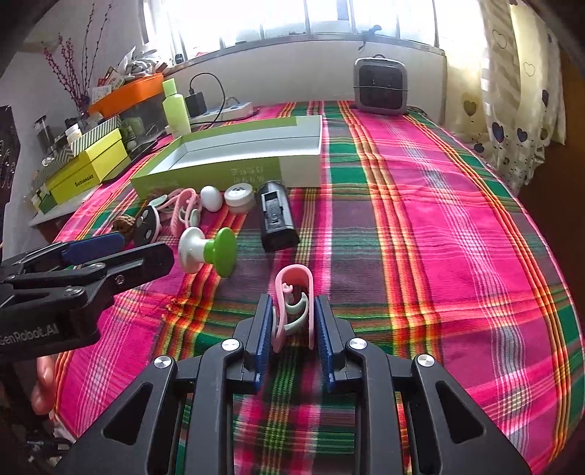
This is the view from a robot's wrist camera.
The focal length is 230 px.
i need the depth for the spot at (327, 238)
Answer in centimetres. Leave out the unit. 16.9
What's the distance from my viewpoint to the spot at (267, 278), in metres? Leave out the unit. 0.150
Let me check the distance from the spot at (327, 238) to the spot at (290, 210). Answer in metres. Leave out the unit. 0.035
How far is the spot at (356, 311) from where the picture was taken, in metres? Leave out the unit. 0.125
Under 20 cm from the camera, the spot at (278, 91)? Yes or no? no
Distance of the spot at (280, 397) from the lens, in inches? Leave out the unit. 3.7
